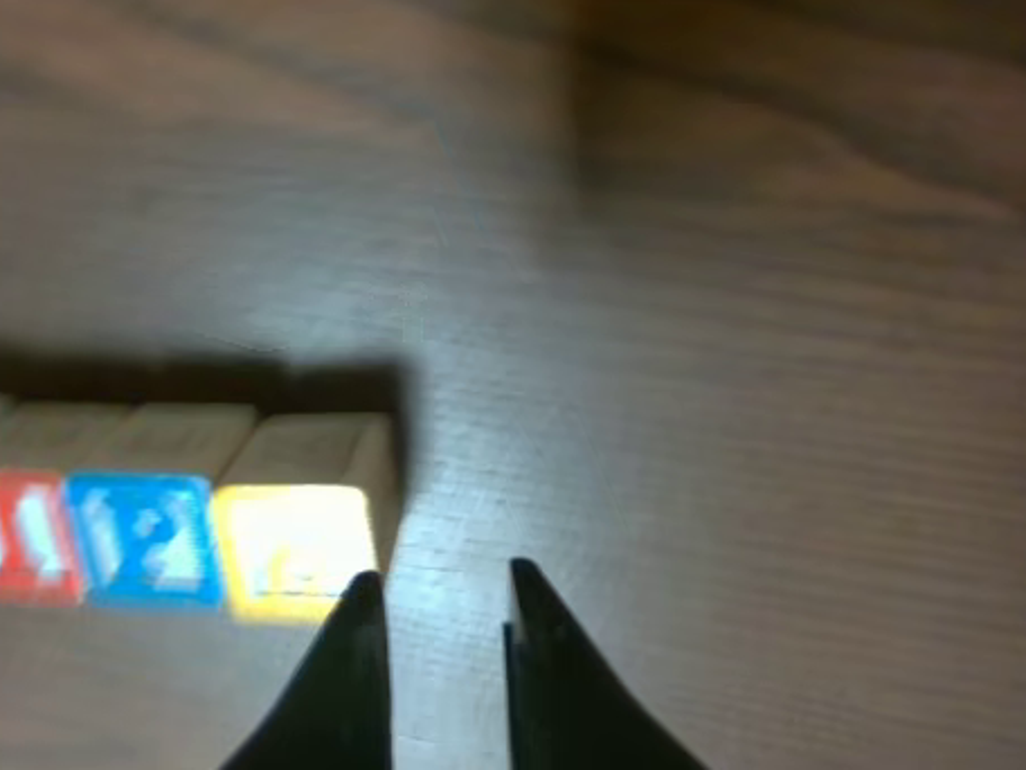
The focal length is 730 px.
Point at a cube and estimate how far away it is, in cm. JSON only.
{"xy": [307, 503], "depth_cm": 13.7}
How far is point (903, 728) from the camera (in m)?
0.17
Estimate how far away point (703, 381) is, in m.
0.15
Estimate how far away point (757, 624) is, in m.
0.17
